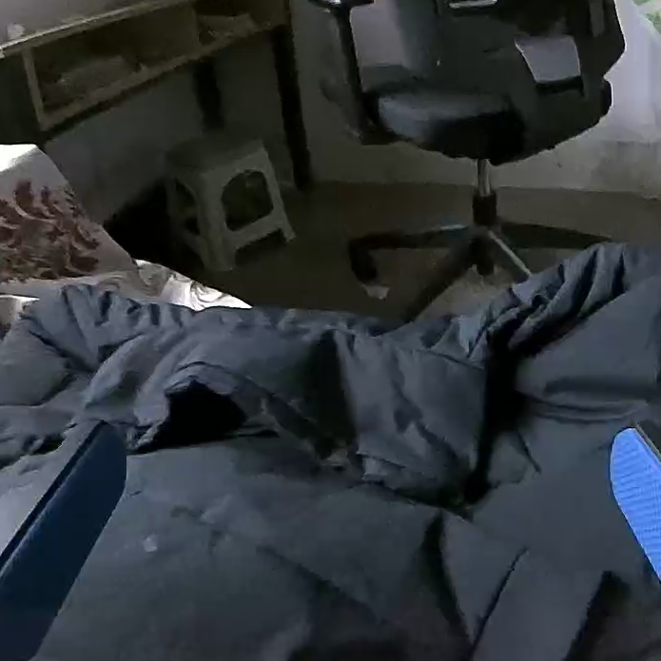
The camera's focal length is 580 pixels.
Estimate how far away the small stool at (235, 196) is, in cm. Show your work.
Real size ≈ 30.3 cm
Edge pixels: (171, 218), (278, 183)
Apparent size = √((278 - 171)² + (218 - 183)²) = 113 px
Depth = focal length × real size / apparent size = 580 × 30.3 / 113 = 155.5 cm
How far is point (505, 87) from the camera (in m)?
0.815
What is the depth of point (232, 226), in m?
1.496
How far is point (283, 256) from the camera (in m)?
1.529
